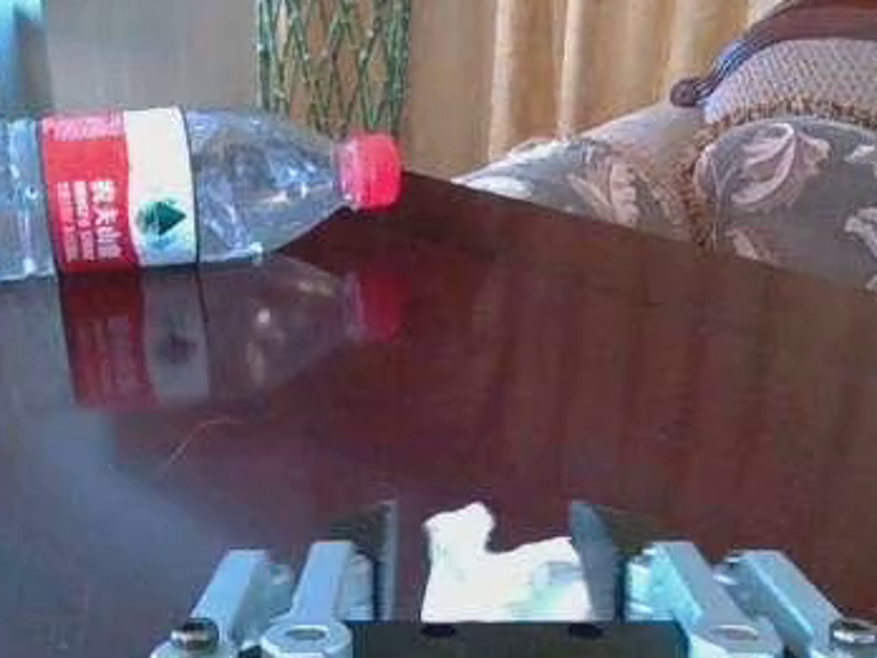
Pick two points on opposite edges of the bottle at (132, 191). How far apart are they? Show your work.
Actual size ≈ 6.0 cm
Endpoints: (126, 114), (139, 265)
Apparent size = sqrt((139 - 126)^2 + (265 - 114)^2) = 152 px
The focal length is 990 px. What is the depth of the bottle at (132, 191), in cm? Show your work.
Depth = focal length * actual size / apparent size = 990 * 6.0 / 152 = 39.1 cm
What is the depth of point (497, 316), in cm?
37.0
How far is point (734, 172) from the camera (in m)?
1.331
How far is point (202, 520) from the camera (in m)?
0.259
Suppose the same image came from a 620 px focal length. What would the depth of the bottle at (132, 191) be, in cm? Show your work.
Depth = focal length * actual size / apparent size = 620 * 6.0 / 152 = 24.5 cm
